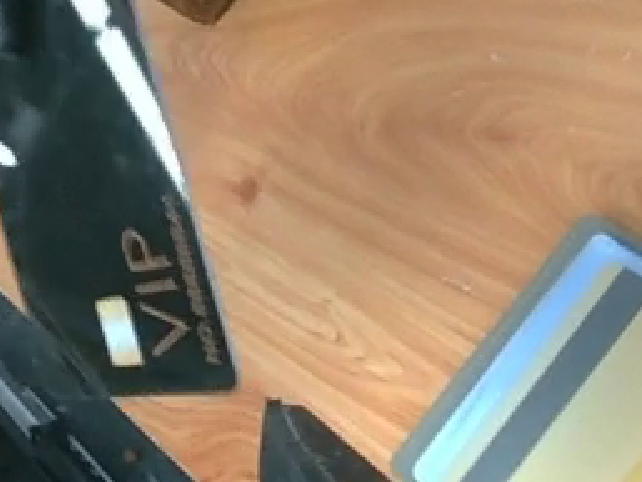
[INFO] the spot at [585, 113] depth: 377 millimeters
[INFO] closest to lens, the spot at [121, 320] or the spot at [318, 131]: the spot at [121, 320]
[INFO] the spot at [183, 38] distance from the spot at [585, 113]: 259 millimeters
[INFO] the spot at [635, 133] depth value: 361 millimeters
